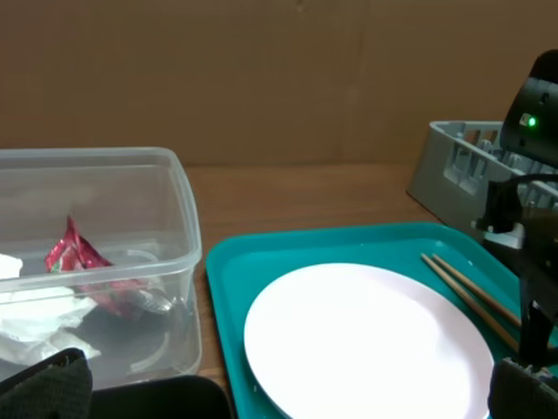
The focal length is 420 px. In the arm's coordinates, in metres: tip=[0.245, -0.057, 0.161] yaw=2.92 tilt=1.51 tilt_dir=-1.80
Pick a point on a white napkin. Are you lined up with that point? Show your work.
White napkin: pixel (9, 325)
Where the gripper would land, going straight down: below the picture
Offset right in the picture: about -0.167 m
Offset up in the picture: about 0.133 m
Picture right, in the arm's axes = (cos(yaw), sin(yaw)) = (cos(2.92), sin(2.92)) = (-0.976, 0.220)
Picture up, in the arm's axes = (-sin(yaw), cos(yaw)) = (-0.220, -0.976)
Move = offset right * picture right + offset up * picture up = -0.167 * (-0.976, 0.220) + 0.133 * (-0.220, -0.976) = (0.134, -0.167) m
Target = tip + move = (0.245, -0.057) + (0.134, -0.167) = (0.379, -0.224) m
Distance to move = sqrt(0.134^2 + (-0.167)^2) = 0.214 m
Lined up (within 0.02 m)? 0.214 >= 0.02, so no
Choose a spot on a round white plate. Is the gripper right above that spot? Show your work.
Round white plate: pixel (370, 356)
Where the gripper would land, going straight down: below the picture
Offset right in the picture: about 0.079 m
Offset up in the picture: about 0.163 m
Picture right, in the arm's axes = (cos(yaw), sin(yaw)) = (cos(2.92), sin(2.92)) = (-0.976, 0.220)
Picture up, in the arm's axes = (-sin(yaw), cos(yaw)) = (-0.220, -0.976)
Move = offset right * picture right + offset up * picture up = 0.079 * (-0.976, 0.220) + 0.163 * (-0.220, -0.976) = (-0.113, -0.142) m
Target = tip + move = (0.245, -0.057) + (-0.113, -0.142) = (0.132, -0.199) m
Distance to move = sqrt((-0.113)^2 + (-0.142)^2) = 0.181 m
Lined up (within 0.02 m)? 0.181 >= 0.02, so no
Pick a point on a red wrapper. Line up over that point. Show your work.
Red wrapper: pixel (75, 255)
Where the gripper would land, going straight down: below the picture
Offset right in the picture: about -0.166 m
Offset up in the picture: about 0.224 m
Picture right, in the arm's axes = (cos(yaw), sin(yaw)) = (cos(2.92), sin(2.92)) = (-0.976, 0.220)
Picture up, in the arm's axes = (-sin(yaw), cos(yaw)) = (-0.220, -0.976)
Move = offset right * picture right + offset up * picture up = -0.166 * (-0.976, 0.220) + 0.224 * (-0.220, -0.976) = (0.113, -0.255) m
Target = tip + move = (0.245, -0.057) + (0.113, -0.255) = (0.358, -0.312) m
Distance to move = sqrt(0.113^2 + (-0.255)^2) = 0.279 m
Already lined up (within 0.02 m)? 0.279 >= 0.02, so no
